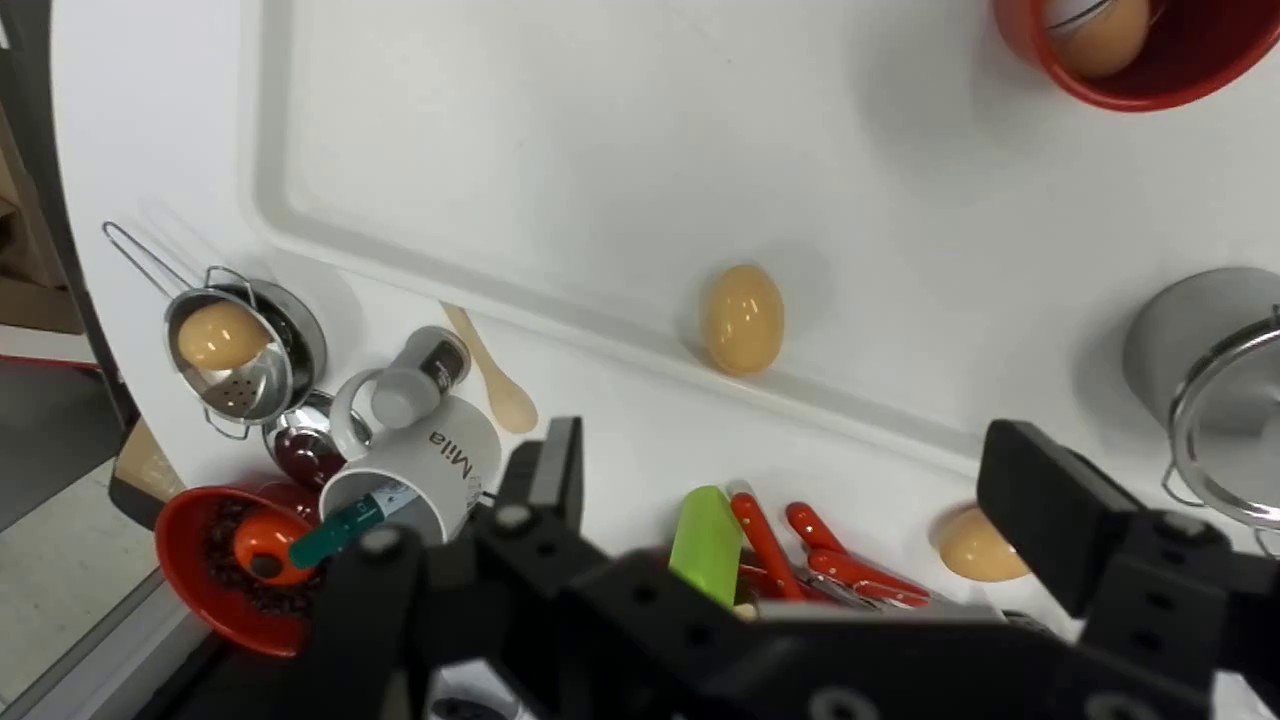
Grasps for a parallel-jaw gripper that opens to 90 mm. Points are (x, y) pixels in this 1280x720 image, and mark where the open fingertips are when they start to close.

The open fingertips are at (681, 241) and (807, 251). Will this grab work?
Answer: No

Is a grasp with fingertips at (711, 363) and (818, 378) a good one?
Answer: No

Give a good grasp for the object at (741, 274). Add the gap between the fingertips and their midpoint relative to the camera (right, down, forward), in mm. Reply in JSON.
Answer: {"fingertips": [[691, 306], [802, 310]], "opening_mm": 63, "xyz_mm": [60, -31, 420]}

